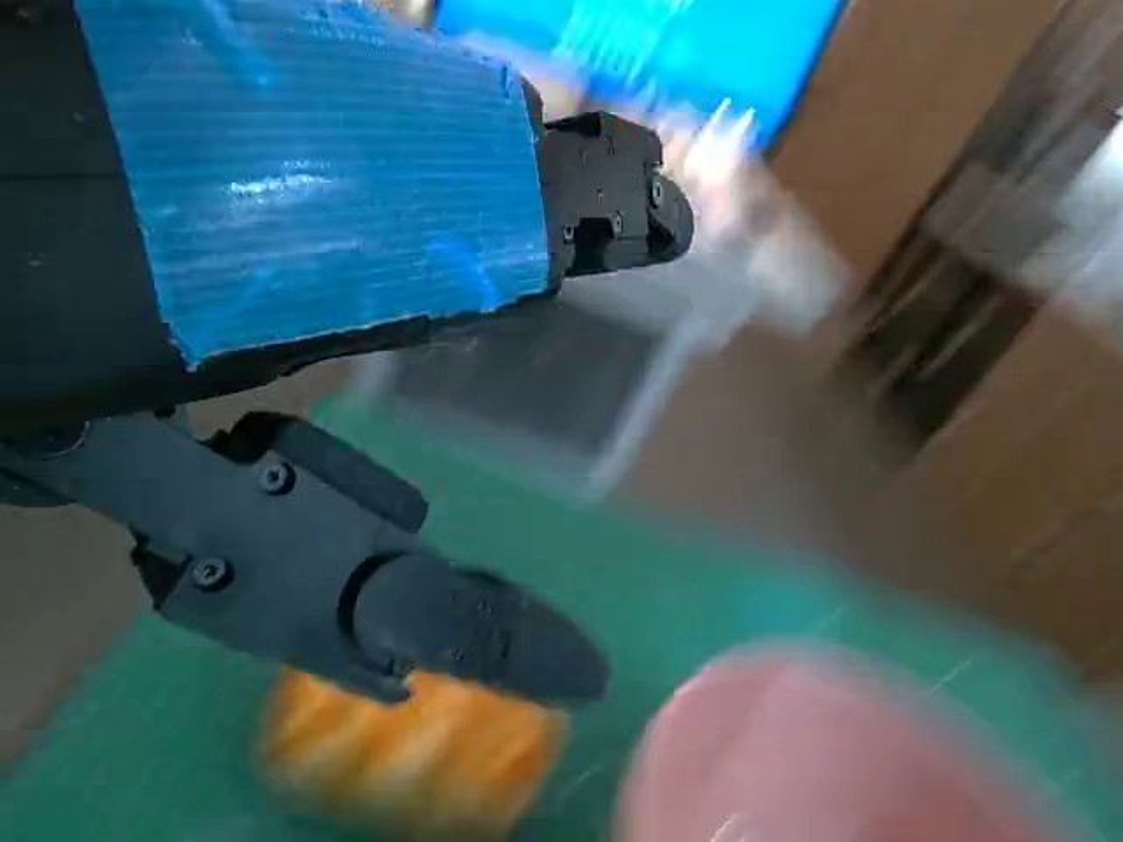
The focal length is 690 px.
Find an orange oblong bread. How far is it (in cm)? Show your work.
Pixel: (453, 762)
Edge pixels: (270, 708), (537, 789)
Size in pixels = √((537 - 270)² + (789 - 708)²) = 279 px
Actual size ≈ 10.7 cm
Distance from the camera = focal length · actual size / size in pixels = 690 · 10.7 / 279 = 26.5 cm
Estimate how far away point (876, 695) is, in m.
0.290
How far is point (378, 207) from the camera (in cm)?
6.6
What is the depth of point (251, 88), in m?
0.057
